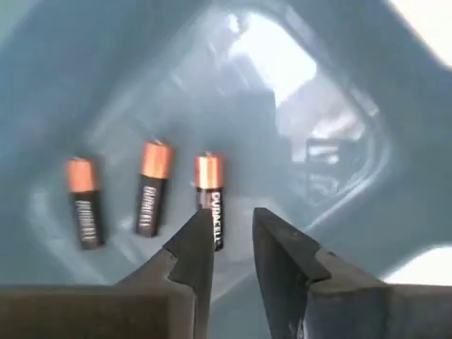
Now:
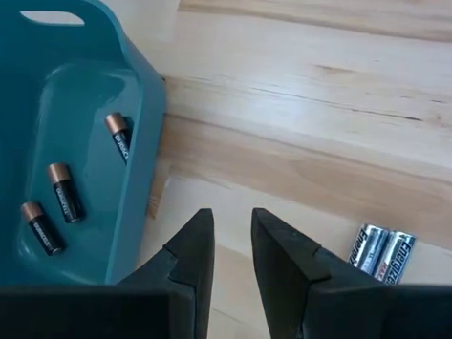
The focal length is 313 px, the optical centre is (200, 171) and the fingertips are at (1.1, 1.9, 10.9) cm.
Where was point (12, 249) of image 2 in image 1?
[28, 210]
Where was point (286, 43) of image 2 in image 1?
out of view
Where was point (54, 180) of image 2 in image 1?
[146, 171]
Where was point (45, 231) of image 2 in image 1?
[93, 219]
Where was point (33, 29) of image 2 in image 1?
out of view
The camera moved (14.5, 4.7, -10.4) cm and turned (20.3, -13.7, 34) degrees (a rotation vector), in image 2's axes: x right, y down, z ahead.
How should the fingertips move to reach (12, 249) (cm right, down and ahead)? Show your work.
Same point in image 1: (28, 210)
Lens distortion: small
Without the rotation = (28, 210) rotated by (-20.3, 13.7, -34) degrees = (180, 397)
Shift in x = 180 − 12 = 168 px
Pixels from centre = 180 − 200 = -20 px
Depth = (focal length × move right − pixels from centre × move ahead) / shift = (313 × 14.5 − (-20) × (-10.4)) / 168 = (4538.5 − 208) / 168 = 4330.5 / 168 = 25.8 cm
Right of the camera ≈ -15.7 cm
Down from the camera ≈ 6.5 cm
From the fingertips = (right, down, depth) − fingertips = (-15.7, 6.5, 25.8) − (1.1, 1.9, 10.9) = (-16.8, 4.6, 14.9) cm
Between the fingers? no
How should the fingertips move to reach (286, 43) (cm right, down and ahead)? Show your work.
Same point in image 1: out of view, so can't triangulate
Depth by eye ≈ 20.4 cm
Right of the camera = (x − centre x) × depth / focal length = (286 − 200) × 20.4 / 313 = 5.6 cm
Down from the camera = (y − centre y) × depth / focal length = (43 − 171) × 20.4 / 313 = -8.3 cm
From the fingertips = (right, down, depth) − fingertips = (5.6, -8.3, 20.4) − (1.1, 1.9, 10.9) = (4.5, -10.2, 9.5) cm
Between the fingers? no
